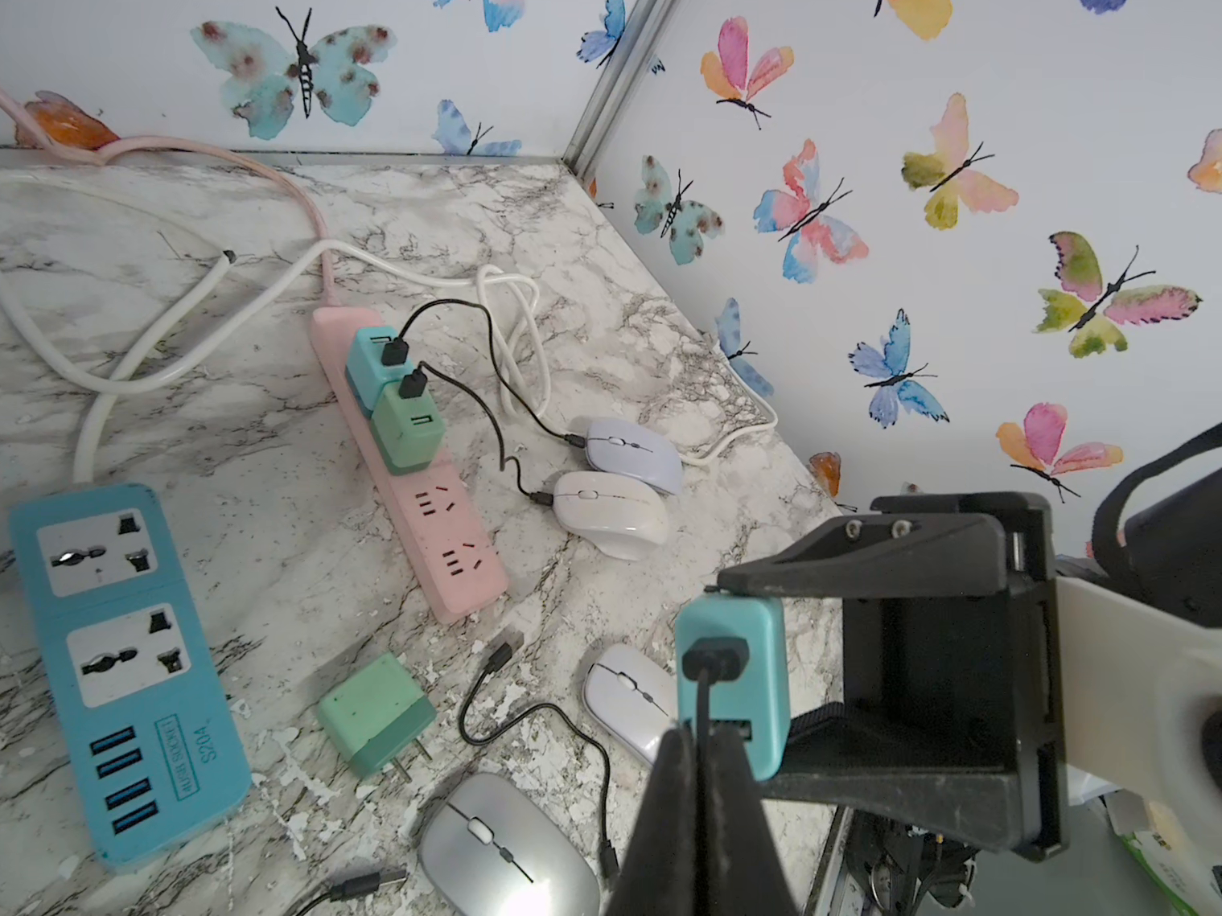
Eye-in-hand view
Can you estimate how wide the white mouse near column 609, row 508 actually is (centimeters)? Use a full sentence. The white mouse near column 609, row 508 is roughly 6.1 cm across.
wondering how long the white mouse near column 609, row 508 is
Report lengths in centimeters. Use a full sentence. The object referred to as the white mouse near column 609, row 508 is roughly 10.6 cm long.
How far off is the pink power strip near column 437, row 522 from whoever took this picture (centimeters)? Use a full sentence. From the lens, the pink power strip near column 437, row 522 is about 35.8 cm away.
